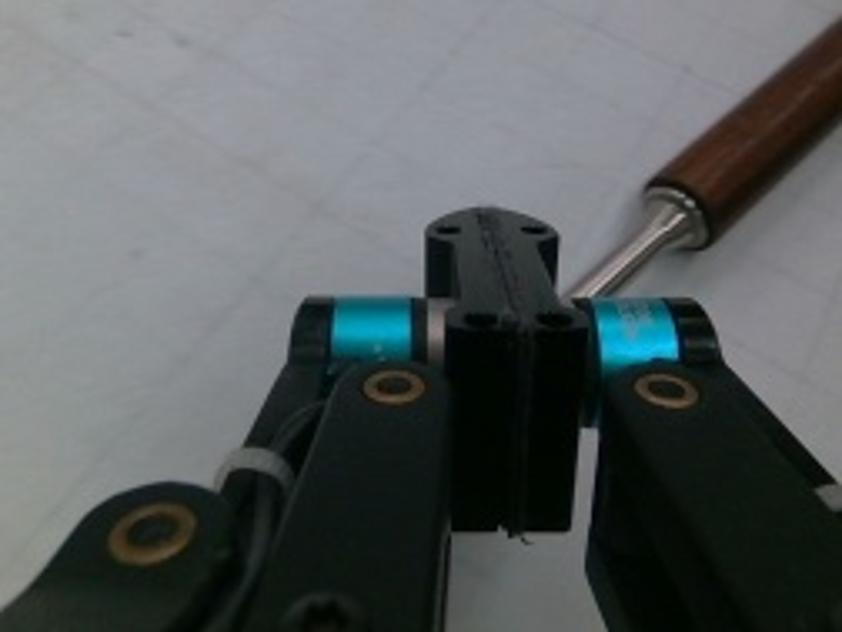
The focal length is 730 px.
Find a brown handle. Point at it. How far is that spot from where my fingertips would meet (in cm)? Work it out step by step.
Where the fingertips would meet: at (476, 285), depth ≈ 11.4 cm
Brown handle: at (830, 81), depth ≈ 15.6 cm
Ahead = object depth - fingertip depth = 15.6 - 11.4 = 4.2 cm
Right of the fingertips ≈ 8.0 cm
Down from the fingertips ≈ -4.1 cm
Straight-line distance = √(ahead² + right² + down²) = √(4.2² + 8.0² + (-4.1)²) = 9.9 cm
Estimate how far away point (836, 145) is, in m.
0.163
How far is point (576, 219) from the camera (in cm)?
15.1
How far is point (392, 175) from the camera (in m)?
0.155
